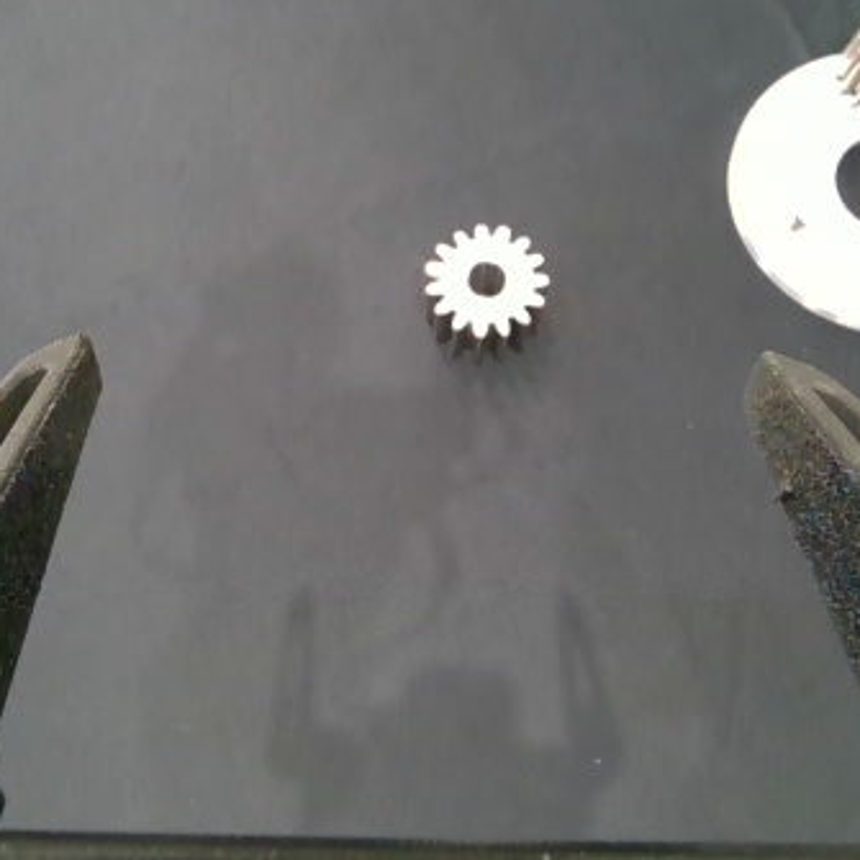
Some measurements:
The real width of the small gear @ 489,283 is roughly 0.048 metres.
